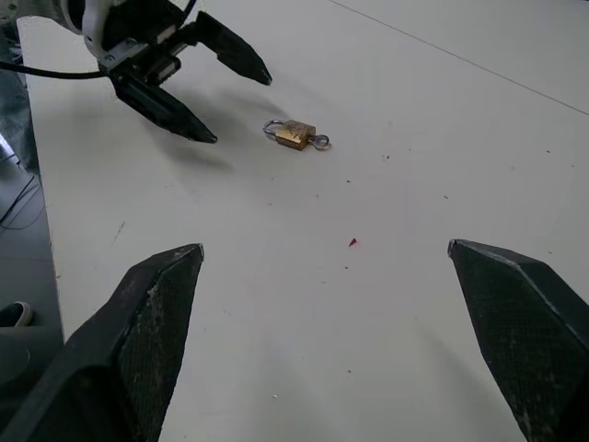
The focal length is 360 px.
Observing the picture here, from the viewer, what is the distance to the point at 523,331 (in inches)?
2.76

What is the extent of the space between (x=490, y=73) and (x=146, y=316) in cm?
36.3

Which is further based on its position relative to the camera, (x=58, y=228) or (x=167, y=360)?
(x=58, y=228)

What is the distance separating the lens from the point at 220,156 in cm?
27.8

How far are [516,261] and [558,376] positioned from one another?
23 mm

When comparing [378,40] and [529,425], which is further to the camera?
[378,40]

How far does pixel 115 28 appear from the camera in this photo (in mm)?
246

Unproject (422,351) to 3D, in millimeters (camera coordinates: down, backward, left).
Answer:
(56, -155, -57)

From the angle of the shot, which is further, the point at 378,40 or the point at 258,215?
the point at 378,40

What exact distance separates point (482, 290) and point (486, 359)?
0.053 ft

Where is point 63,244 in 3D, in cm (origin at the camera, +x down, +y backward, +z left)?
(1.6, -23.8, 15.0)

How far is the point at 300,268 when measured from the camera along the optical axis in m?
0.20

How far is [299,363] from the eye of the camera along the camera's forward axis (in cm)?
17.0

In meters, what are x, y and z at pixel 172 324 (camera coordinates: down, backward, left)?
(0.022, -0.078, 0.025)

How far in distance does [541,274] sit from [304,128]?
0.742ft

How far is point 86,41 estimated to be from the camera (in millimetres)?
253

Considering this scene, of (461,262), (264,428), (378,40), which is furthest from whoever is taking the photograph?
(378,40)

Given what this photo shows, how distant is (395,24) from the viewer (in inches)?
16.03

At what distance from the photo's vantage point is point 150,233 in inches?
9.25

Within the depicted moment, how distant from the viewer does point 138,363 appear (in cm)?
6.2

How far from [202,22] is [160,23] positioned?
0.04m

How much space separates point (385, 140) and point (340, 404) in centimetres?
19.0

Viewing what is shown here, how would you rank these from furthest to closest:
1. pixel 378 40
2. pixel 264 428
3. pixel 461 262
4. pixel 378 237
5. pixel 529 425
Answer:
pixel 378 40 → pixel 378 237 → pixel 264 428 → pixel 461 262 → pixel 529 425
